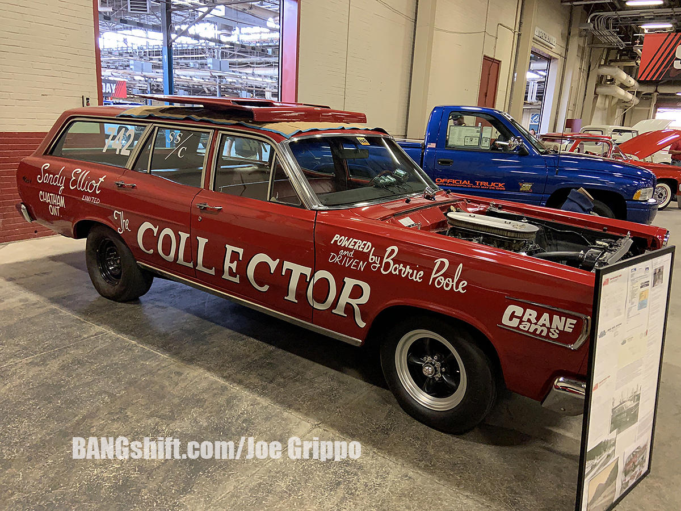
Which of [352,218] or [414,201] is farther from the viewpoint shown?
[414,201]

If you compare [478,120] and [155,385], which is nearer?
[155,385]

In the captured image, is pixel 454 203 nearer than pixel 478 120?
Yes

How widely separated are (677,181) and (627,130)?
375cm

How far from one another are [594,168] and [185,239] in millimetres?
5564

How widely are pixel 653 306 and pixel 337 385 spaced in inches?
75.5

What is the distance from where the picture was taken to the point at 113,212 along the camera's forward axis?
13.2ft

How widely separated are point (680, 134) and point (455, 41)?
633 cm

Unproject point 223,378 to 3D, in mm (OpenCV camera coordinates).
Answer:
(-798, 840, 3299)

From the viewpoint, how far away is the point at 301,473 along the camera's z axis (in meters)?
2.46

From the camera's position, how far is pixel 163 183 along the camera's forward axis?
3.81 metres

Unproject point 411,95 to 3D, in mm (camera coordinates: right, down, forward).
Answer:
(1885, -4228, 12766)

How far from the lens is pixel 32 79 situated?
19.8ft

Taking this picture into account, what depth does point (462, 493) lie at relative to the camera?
2.36 m

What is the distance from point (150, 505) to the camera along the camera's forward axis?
2223 mm

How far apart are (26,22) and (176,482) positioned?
6.06 meters

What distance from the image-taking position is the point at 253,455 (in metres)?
2.58

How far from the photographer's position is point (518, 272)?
2.32m

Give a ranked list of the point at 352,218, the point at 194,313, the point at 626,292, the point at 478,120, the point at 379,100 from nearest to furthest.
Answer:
the point at 626,292 < the point at 352,218 < the point at 194,313 < the point at 478,120 < the point at 379,100

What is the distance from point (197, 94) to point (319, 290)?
19517mm

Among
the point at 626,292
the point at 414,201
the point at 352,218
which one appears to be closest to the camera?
the point at 626,292

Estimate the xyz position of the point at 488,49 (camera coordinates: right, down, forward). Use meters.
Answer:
(4.83, -6.73, 15.74)

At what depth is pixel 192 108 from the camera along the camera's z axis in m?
3.85
